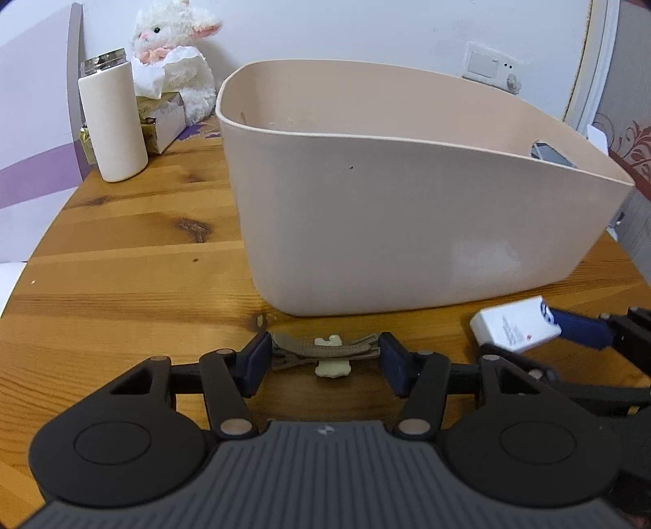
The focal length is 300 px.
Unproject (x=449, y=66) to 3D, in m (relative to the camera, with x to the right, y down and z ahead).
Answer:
(0.256, -0.414, 0.497)

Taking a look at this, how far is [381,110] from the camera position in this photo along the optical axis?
10.48 inches

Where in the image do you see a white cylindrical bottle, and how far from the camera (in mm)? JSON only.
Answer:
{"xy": [113, 126], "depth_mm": 237}

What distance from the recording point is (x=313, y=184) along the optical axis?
10.1 cm

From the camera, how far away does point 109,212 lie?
24.2 centimetres

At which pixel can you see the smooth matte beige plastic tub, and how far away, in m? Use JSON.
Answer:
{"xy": [407, 219], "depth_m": 0.117}

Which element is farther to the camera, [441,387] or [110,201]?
[110,201]

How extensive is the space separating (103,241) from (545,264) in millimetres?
348

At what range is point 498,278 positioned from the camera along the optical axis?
0.547 feet

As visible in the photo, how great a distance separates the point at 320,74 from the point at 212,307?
213 mm

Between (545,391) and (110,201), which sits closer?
(545,391)

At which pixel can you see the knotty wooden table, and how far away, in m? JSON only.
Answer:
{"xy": [134, 260], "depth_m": 0.201}

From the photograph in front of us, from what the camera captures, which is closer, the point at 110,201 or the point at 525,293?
the point at 525,293

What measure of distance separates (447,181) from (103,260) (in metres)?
0.247

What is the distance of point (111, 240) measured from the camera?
21.5 cm

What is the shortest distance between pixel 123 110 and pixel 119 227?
0.133 m

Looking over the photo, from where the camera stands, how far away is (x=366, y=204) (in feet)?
0.358

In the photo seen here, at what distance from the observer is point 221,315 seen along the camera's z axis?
17.6 centimetres

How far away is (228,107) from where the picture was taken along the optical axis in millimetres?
139

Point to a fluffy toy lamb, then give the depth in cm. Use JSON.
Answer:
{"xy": [177, 61], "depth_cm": 31.9}

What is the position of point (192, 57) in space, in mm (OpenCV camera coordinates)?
(-194, -300, 332)

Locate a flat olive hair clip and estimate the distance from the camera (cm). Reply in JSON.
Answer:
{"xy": [323, 350], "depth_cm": 15.2}
